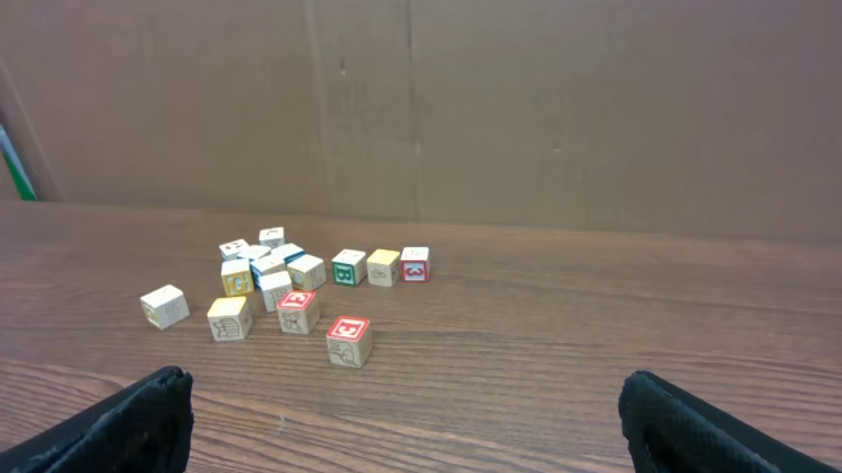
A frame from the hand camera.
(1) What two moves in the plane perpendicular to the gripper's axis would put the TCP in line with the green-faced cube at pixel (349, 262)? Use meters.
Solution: Left: 0.080 meters, then down: 0.159 meters
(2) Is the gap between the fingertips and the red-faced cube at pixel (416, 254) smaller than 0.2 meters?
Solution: Nope
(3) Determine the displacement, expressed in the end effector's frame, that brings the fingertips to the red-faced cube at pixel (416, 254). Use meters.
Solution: Left: 0.004 meters, then down: 0.153 meters, then forward: 0.366 meters
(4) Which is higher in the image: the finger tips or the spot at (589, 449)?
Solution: The finger tips
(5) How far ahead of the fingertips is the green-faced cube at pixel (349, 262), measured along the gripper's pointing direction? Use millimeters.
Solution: 358 millimeters
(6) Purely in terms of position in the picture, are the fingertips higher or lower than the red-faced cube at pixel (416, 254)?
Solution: Lower
